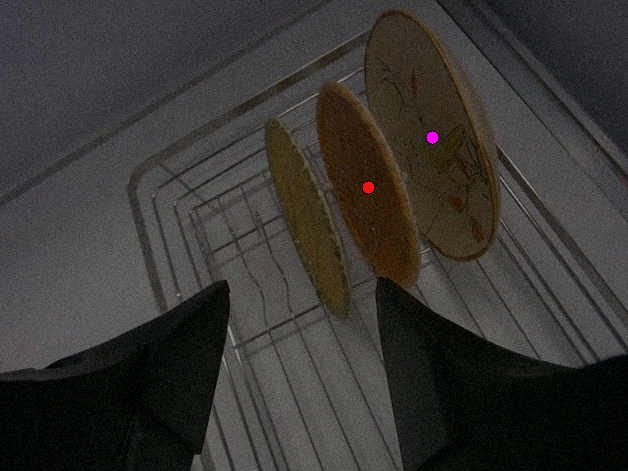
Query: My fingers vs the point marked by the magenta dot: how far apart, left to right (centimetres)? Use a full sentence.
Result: With respect to the gripper tips, the lateral displacement of the point marked by the magenta dot is 10cm to the right.
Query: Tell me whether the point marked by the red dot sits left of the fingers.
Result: no
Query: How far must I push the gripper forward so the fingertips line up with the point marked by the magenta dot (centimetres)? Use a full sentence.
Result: Moving straight along its axis, the tool tip reaches the level of the point marked by the magenta dot after 17cm.
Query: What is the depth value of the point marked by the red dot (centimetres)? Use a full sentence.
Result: The distance between the lens and the point marked by the red dot is 34cm.
